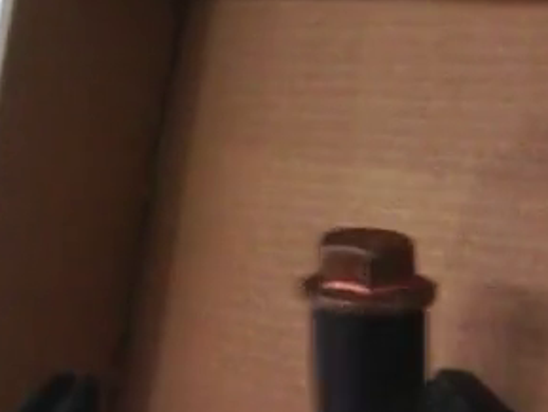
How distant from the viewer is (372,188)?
0.19 metres

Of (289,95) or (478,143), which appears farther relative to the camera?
(289,95)

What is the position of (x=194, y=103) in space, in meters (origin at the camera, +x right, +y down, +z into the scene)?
(-0.019, -0.025, 0.221)

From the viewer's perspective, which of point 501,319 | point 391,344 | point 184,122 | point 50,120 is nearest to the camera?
point 391,344

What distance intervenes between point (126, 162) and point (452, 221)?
3.05 inches

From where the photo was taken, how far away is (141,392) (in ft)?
0.70

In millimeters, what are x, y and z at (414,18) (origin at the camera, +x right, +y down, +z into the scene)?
(29, -39, 195)

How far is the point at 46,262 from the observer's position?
199 millimetres

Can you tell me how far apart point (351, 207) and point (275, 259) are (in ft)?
0.07

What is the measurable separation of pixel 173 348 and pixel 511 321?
77 mm

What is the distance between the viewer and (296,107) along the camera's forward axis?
0.676ft

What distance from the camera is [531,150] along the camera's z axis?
17.8 centimetres

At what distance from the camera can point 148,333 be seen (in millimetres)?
215

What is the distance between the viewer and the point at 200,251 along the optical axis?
0.21 meters

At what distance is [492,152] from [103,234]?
0.09m

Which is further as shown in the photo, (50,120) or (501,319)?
(50,120)

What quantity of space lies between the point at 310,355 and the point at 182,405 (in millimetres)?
34

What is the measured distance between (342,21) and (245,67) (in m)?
0.03

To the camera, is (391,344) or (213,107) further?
(213,107)

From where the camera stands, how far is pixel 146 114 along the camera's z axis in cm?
22.0

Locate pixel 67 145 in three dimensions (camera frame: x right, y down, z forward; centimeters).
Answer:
(-4.5, -1.3, 20.1)

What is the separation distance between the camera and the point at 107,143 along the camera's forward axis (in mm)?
211

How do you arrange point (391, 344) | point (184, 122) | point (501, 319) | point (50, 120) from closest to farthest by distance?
point (391, 344)
point (501, 319)
point (50, 120)
point (184, 122)
